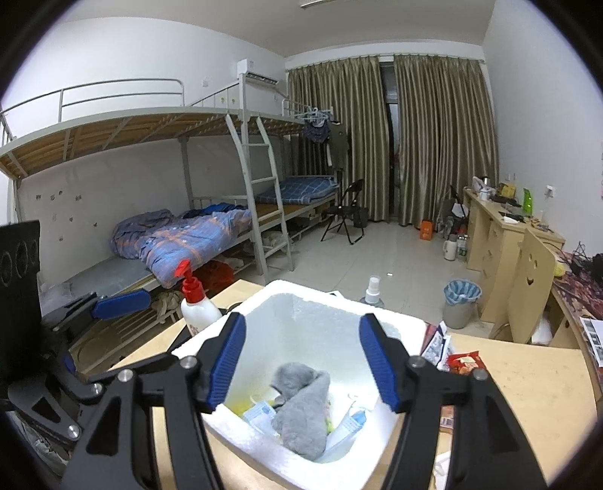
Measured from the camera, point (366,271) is 2.12 m away.
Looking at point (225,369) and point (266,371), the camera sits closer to point (225,369).
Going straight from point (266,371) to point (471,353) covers 0.33 m.
